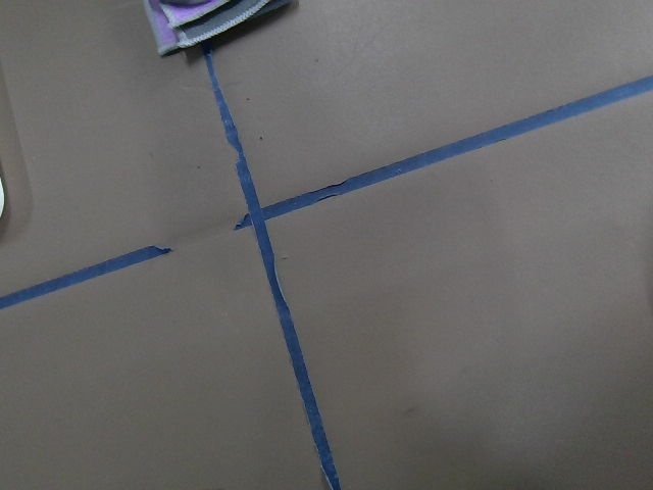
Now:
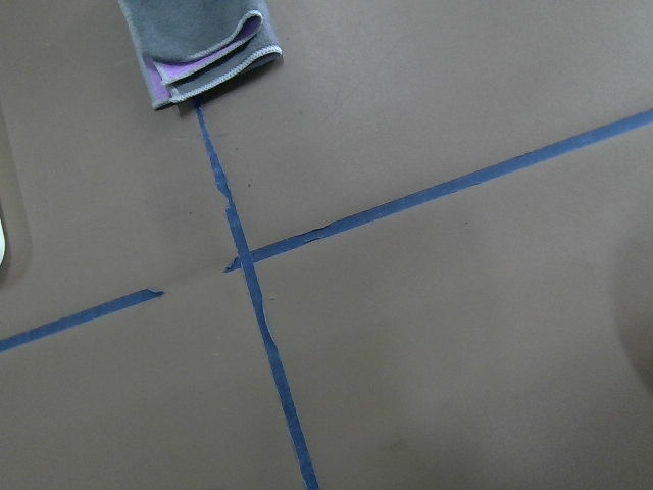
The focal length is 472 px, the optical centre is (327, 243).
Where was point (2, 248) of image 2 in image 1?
[1, 202]
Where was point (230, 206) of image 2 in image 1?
[240, 160]
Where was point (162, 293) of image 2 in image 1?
[169, 250]
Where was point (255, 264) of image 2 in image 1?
[266, 222]
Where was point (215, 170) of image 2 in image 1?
[225, 122]
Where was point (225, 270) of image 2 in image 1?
[236, 227]
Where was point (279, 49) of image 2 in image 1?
out of view
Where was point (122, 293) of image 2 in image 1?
[127, 250]
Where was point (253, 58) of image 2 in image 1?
[267, 0]
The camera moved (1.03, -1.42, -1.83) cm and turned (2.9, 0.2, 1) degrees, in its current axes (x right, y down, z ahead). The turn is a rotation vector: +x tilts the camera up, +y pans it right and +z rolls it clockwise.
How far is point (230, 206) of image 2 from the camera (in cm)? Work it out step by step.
Match in image 1: (240, 160)
Lens distortion: small
With the camera's turn undone = (240, 160) rotated by (-2.9, -0.2, -1) degrees = (238, 186)
Parallax in y = 186 - 206 = -20 px
Pixels from centre = 186 - 243 = -57 px
Depth = (focal length · move down - pixels from centre · move ahead) / parallax = (472 · (-1.42) - (-57) · (-1.83)) / (-20) = (-670.24 - 104.31) / (-20) = -774.55 / (-20) = 38.7 cm
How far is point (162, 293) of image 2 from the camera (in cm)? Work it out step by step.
Match in image 1: (169, 250)
Lens distortion: small
With the camera's turn undone = (169, 250) rotated by (-2.9, -0.2, -1) degrees = (167, 277)
Parallax in y = 277 - 293 = -16 px
Pixels from centre = 277 - 243 = 34 px
Depth = (focal length · move down - pixels from centre · move ahead) / parallax = (472 · (-1.42) - 34 · (-1.83)) / (-16) = (-670.24 - (-62.22)) / (-16) = -608.02 / (-16) = 38.0 cm
